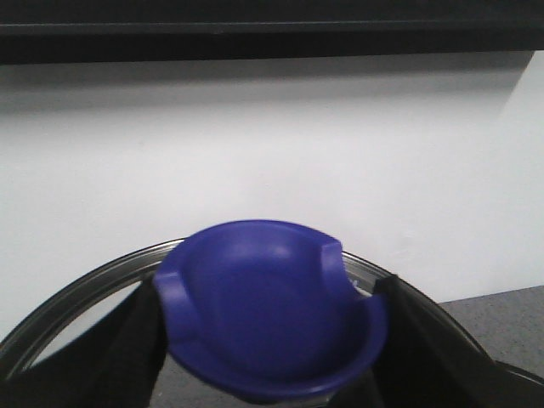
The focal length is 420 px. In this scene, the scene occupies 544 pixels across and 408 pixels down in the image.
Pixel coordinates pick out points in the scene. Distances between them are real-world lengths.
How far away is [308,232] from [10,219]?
307 mm

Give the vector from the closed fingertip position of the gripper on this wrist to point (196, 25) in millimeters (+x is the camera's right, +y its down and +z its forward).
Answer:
(-46, -131, 140)

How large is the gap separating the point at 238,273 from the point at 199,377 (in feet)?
0.122

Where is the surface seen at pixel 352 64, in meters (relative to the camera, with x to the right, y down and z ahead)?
(0.068, -0.105, 0.358)

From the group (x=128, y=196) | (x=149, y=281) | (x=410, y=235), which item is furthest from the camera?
(x=410, y=235)

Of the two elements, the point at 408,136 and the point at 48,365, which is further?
the point at 408,136

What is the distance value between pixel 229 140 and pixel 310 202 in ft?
0.334

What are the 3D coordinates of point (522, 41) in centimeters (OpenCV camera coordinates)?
(18.9, -11.0, 31.9)

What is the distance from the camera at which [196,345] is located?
96 millimetres

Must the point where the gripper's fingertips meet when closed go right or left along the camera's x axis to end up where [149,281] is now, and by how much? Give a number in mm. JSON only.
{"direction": "left", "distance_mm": 29}

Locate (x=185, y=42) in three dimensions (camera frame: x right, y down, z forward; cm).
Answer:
(-5.3, -8.8, 25.8)

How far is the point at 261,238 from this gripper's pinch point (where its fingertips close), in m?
0.022

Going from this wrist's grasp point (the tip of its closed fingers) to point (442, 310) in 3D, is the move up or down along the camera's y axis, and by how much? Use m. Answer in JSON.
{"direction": "down", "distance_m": 0.023}

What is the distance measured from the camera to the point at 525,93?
0.410 metres

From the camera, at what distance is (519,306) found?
501 millimetres

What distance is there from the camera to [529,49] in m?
0.328

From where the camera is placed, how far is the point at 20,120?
31.2 centimetres

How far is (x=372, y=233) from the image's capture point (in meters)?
0.436

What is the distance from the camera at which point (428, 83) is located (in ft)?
1.255

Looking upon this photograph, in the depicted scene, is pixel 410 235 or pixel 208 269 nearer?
pixel 208 269

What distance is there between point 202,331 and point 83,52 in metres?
0.209

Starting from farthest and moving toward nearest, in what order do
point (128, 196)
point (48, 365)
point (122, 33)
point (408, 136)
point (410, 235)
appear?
point (410, 235) > point (408, 136) > point (128, 196) > point (122, 33) > point (48, 365)

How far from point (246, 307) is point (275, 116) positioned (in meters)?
0.262

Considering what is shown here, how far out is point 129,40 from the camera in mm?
249

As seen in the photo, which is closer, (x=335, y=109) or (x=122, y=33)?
(x=122, y=33)

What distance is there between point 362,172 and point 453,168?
0.099 metres

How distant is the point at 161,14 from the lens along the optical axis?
255 millimetres
